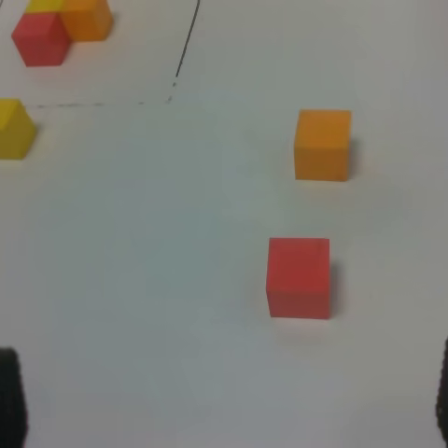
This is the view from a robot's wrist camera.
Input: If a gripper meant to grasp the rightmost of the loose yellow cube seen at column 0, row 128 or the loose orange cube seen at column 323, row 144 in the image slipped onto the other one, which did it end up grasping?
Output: the loose yellow cube
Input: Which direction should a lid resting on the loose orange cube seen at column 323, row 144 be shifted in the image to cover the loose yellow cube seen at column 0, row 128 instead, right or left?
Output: left
